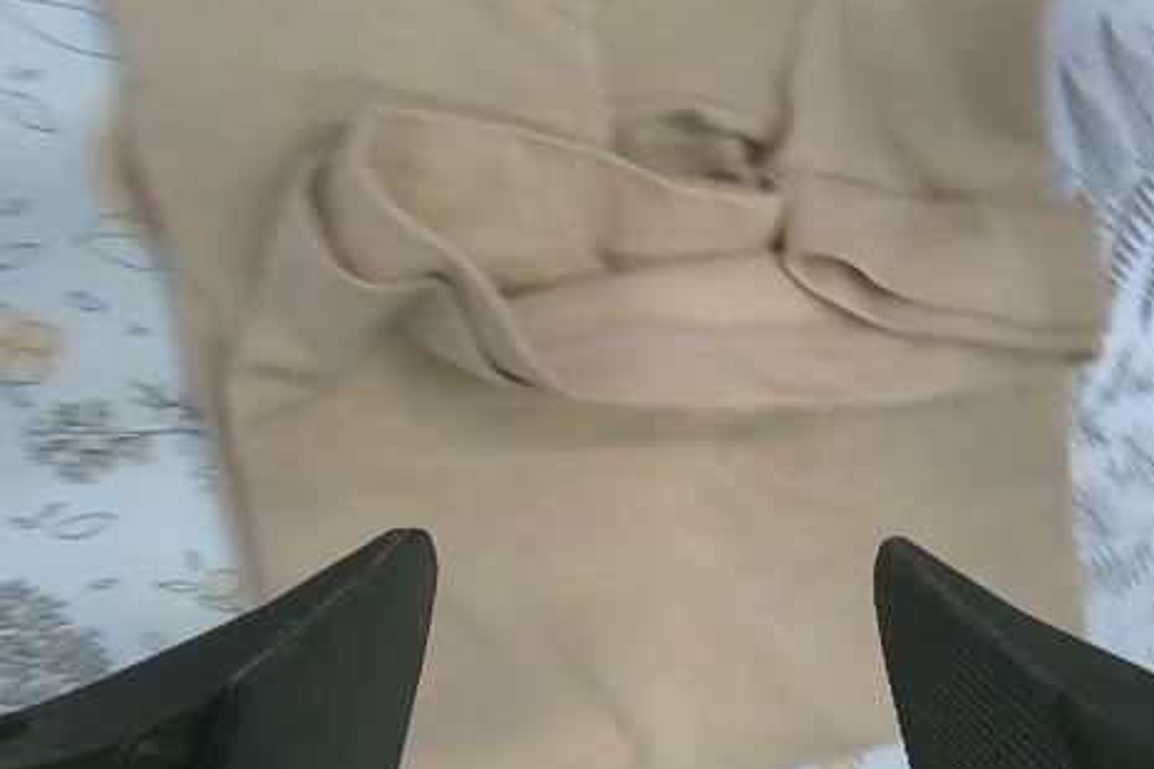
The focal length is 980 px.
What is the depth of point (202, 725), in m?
0.077
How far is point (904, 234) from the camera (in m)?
0.234
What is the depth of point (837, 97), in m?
0.247
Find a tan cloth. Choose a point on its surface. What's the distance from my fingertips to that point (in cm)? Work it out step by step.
Where the fingertips would meet: at (646, 553), depth ≈ 14.9 cm
Tan cloth: at (594, 172), depth ≈ 19.8 cm
Forward = object depth - fingertip depth = 19.8 - 14.9 = 4.9 cm
Right of the fingertips ≈ -1.1 cm
Down from the fingertips ≈ -7.2 cm
Straight-line distance = √(forward² + right² + down²) = √(4.9² + (-1.1)² + (-7.2)²) = 8.8 cm
